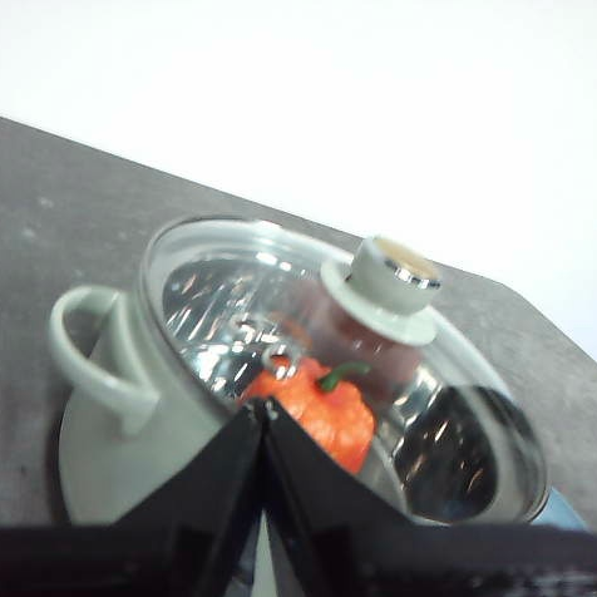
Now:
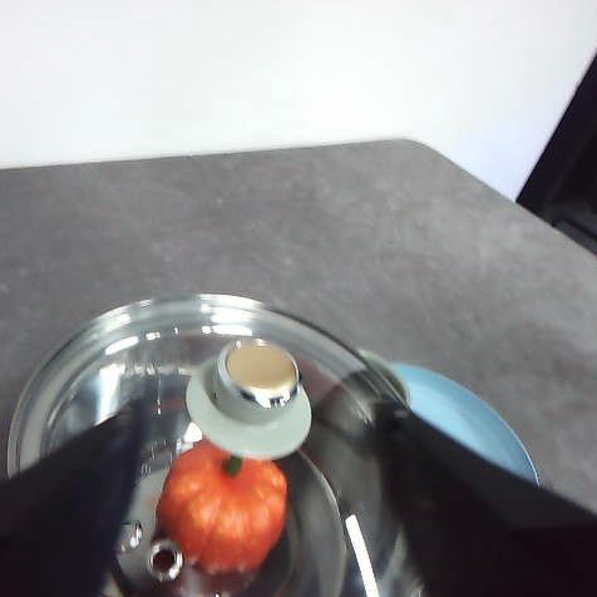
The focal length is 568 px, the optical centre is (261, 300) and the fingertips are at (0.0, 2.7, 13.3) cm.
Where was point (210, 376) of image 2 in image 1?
[345, 266]
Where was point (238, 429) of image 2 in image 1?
[369, 307]
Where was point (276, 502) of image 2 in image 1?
[362, 432]
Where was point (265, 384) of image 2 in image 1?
[408, 264]
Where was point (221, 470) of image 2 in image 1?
[313, 385]
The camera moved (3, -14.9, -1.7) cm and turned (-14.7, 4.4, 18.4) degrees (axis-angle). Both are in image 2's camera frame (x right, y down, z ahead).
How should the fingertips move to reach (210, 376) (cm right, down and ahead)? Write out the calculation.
Same point in image 1: (345, 266)
Lens distortion: small
Corrected for the turn = (345, 266) rotated by (14.7, -4.4, -18.4) degrees = (265, 98)
Parallax in y = 98 − 376 = -278 px
Pixels from centre = 98 − 300 = -202 px
Depth = (focal length × move down − pixels from centre × move ahead) ÷ parallax = (568 × (-14.9) − (-202) × (-1.7)) ÷ (-278) = (-8463.2 − 343.4) ÷ (-278) = -8806.6 ÷ (-278) = 31.7 cm
Right of the camera = (x − centre x) × depth ÷ focal length = (210 − 261) × 31.7 ÷ 568 = -2.8 cm
Down from the camera = (y − centre y) × depth ÷ focal length = (376 − 300) × 31.7 ÷ 568 = 4.2 cm
Offset = (right, down, depth) − fingertips = (-2.8, 4.2, 31.7) − (0.0, 2.7, 13.3) = (-2.8, 1.5, 18.4) cm
Between the fingers? no
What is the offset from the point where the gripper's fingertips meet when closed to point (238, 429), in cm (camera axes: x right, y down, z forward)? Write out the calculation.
Same point in image 1: (369, 307)
Lens distortion: small
Corrected for the turn = (369, 307) rotated by (14.7, -4.4, -18.4) degrees = (301, 133)
Parallax in y = 133 − 429 = -296 px
Pixels from centre = 133 − 300 = -167 px
Depth = (focal length × move down − pixels from centre × move ahead) ÷ parallax = (568 × (-14.9) − (-167) × (-1.7)) ÷ (-296) = (-8463.2 − 283.9) ÷ (-296) = -8747.1 ÷ (-296) = 29.6 cm
Right of the camera = (x − centre x) × depth ÷ focal length = (238 − 261) × 29.6 ÷ 568 = -1.2 cm
Down from the camera = (y − centre y) × depth ÷ focal length = (429 − 300) × 29.6 ÷ 568 = 6.7 cm
Offset = (right, down, depth) − fingertips = (-1.2, 6.7, 29.6) − (0.0, 2.7, 13.3) = (-1.2, 4.0, 16.3) cm
Between the fingers? no
